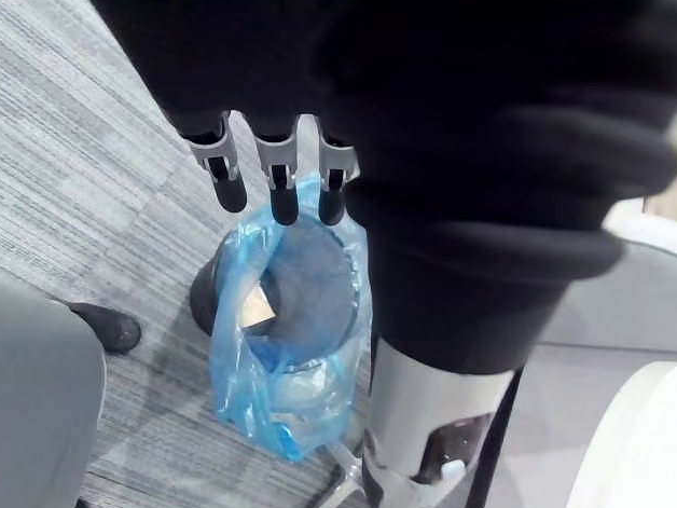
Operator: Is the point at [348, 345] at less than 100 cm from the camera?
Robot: Yep.
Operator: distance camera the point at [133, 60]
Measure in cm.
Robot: Approx. 7.2 cm.
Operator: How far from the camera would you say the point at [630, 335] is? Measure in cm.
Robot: Approx. 65.8 cm.
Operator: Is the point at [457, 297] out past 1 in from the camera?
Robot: Yep.
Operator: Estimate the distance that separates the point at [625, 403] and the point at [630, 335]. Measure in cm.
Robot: Approx. 57.7 cm.
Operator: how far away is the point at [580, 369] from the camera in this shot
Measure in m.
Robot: Approx. 0.887 m.
